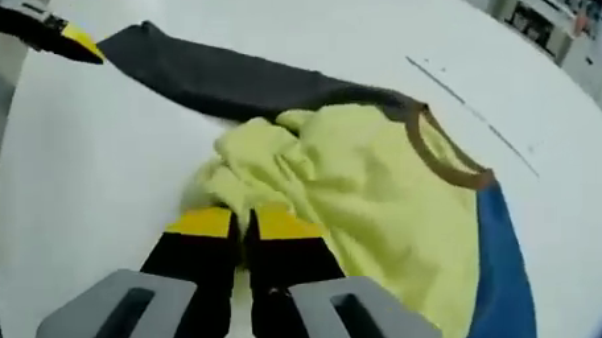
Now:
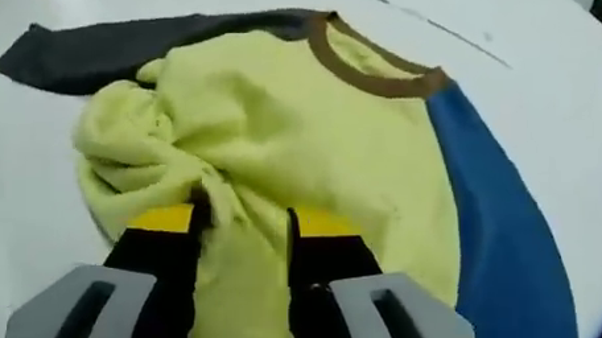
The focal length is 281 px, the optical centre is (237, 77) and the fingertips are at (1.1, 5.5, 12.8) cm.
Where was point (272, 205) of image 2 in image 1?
[360, 248]
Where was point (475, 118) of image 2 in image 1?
[506, 214]
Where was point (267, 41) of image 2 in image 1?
[377, 117]
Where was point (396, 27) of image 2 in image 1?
[466, 127]
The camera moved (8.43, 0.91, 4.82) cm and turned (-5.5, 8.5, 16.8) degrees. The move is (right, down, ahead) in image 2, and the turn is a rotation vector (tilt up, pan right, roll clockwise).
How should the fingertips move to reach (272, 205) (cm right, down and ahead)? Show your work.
Match in image 1: (360, 248)
Lens distortion: too large to triangulate
Depth ≈ 13.3 cm
Right of the camera ≈ 1.8 cm
Down from the camera ≈ 6.6 cm
Offset = (right, down, depth) − fingertips = (1.8, 6.6, 13.3) − (1.1, 5.5, 12.8) = (0.7, 1.1, 0.5) cm
Between the fingers? maybe
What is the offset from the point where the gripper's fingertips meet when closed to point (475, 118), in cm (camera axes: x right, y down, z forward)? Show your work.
Match in image 1: (506, 214)
Lens distortion: too large to triangulate
Depth ≈ 16.1 cm
Right of the camera ≈ 18.8 cm
Down from the camera ≈ 3.2 cm
Offset = (right, down, depth) − fingertips = (18.8, 3.2, 16.1) − (1.1, 5.5, 12.8) = (17.7, -2.3, 3.3) cm
Between the fingers? no
